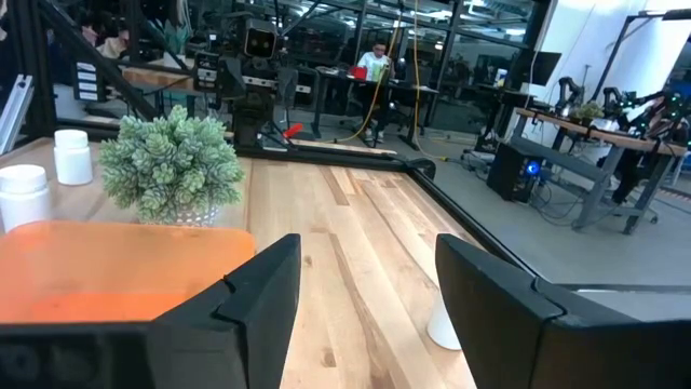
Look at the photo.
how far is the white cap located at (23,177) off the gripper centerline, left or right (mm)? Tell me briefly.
For the white cap located at (23,177): 332 millimetres left.
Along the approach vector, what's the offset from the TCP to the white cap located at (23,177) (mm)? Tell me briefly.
Roughly 236 millimetres ahead of the tips.
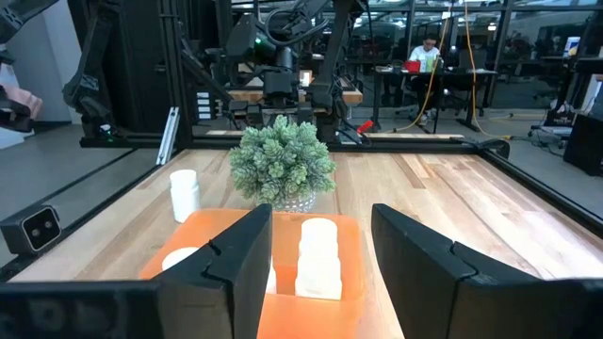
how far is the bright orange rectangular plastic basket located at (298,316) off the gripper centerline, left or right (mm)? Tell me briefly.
For the bright orange rectangular plastic basket: 12 millimetres left.
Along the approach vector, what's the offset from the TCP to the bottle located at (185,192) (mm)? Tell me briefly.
Roughly 299 millimetres ahead of the tips.
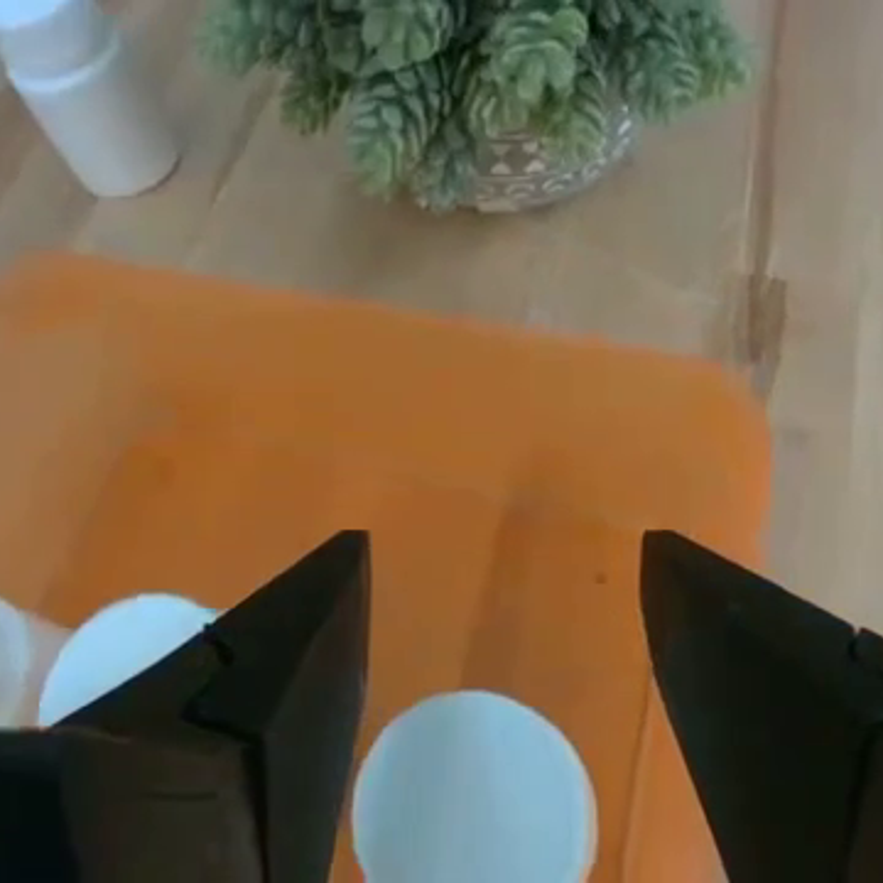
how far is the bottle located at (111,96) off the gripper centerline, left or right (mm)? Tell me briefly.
For the bottle located at (111,96): 123 millimetres left.
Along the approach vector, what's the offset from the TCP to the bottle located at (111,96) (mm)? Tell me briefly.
Roughly 194 millimetres ahead of the tips.
